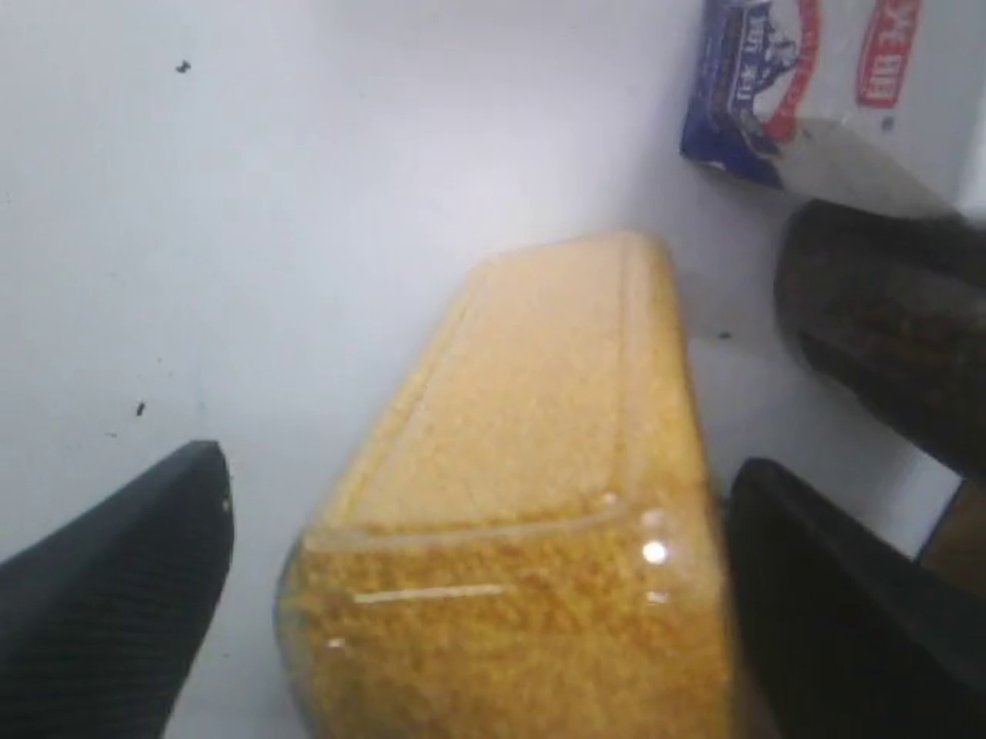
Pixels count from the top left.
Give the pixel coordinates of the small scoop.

I'd need a view that shows the small scoop, and this one doesn't.

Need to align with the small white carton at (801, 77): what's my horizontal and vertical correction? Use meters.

right by 0.060 m and up by 0.067 m

